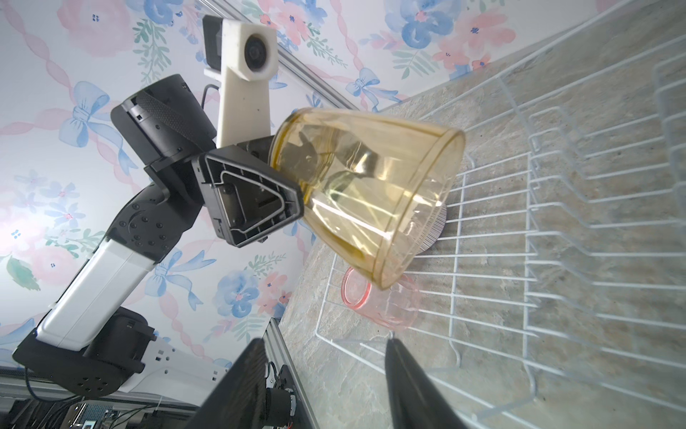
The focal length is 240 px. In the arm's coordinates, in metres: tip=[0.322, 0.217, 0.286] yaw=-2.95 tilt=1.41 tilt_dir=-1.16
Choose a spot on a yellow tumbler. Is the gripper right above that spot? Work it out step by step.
Yellow tumbler: pixel (371, 193)
Where the gripper would land: (575, 426)
Offset right in the picture ≈ 0.043 m (measured parallel to the ground, though from here the point appears left of the landing spot)
Offset up in the picture ≈ 0.047 m
Picture right, in the arm's axes = (cos(yaw), sin(yaw)) = (cos(-2.95), sin(-2.95)) = (-0.982, -0.190)
Picture up, in the arm's axes = (-sin(yaw), cos(yaw)) = (0.190, -0.982)
Move = offset right × picture right + offset up × picture up = 0.043 × (-0.982, -0.190) + 0.047 × (0.190, -0.982) = (-0.033, -0.054) m
Goal = tip + move = (0.322, 0.217) + (-0.033, -0.054) = (0.289, 0.163) m
Distance to move = √((-0.033)² + (-0.054)²) = 0.063 m
Lined up (within 0.02 m)? 0.063 ≥ 0.02, so no
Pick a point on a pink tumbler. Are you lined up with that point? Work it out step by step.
Pink tumbler: pixel (374, 300)
Where the gripper would land: (575, 426)
Offset right in the picture ≈ -0.117 m
Offset up in the picture ≈ 0.130 m
Picture right, in the arm's axes = (cos(yaw), sin(yaw)) = (cos(-2.95), sin(-2.95)) = (-0.982, -0.190)
Picture up, in the arm's axes = (-sin(yaw), cos(yaw)) = (0.190, -0.982)
Move = offset right × picture right + offset up × picture up = -0.117 × (-0.982, -0.190) + 0.130 × (0.190, -0.982) = (0.140, -0.105) m
Goal = tip + move = (0.322, 0.217) + (0.140, -0.105) = (0.462, 0.112) m
Distance to move = √(0.140² + (-0.105)²) = 0.175 m
Lined up (within 0.02 m)? 0.175 ≥ 0.02, so no
